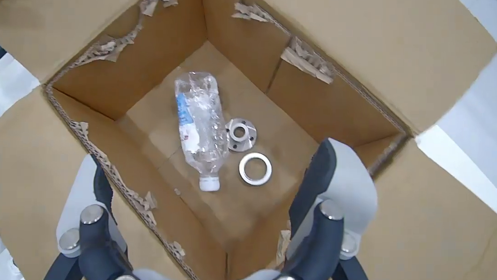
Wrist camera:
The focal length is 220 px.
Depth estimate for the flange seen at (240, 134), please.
36.4 cm
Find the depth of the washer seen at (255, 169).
35.5 cm
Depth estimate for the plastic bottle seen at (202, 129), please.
32.4 cm
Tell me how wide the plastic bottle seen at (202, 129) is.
7.0 cm
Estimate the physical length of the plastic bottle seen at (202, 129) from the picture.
19.2 cm
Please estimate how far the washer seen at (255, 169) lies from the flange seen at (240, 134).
6.0 cm
